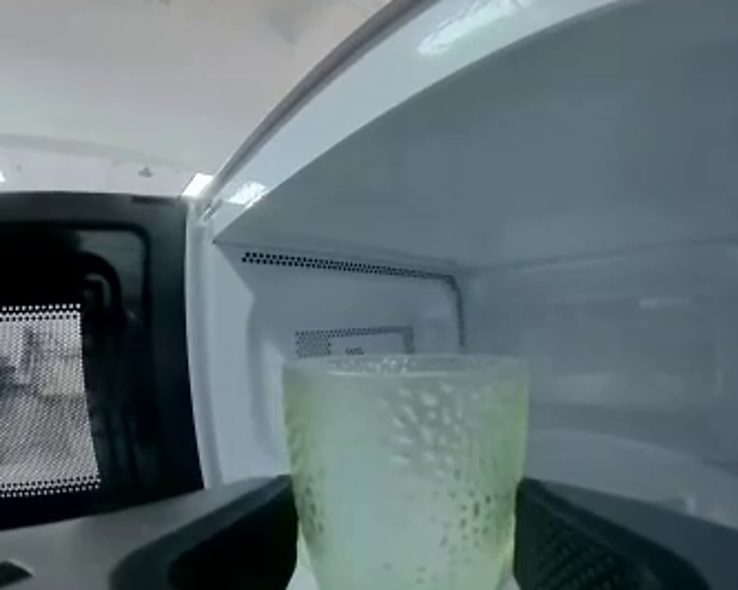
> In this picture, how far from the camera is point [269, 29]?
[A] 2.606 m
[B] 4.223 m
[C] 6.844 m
A
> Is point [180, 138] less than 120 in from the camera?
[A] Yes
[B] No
A
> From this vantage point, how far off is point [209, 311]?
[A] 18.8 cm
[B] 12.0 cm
A
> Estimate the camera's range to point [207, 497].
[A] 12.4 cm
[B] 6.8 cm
B
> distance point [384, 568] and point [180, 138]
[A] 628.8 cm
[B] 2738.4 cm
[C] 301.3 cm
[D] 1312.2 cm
C
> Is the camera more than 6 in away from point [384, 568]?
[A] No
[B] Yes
A
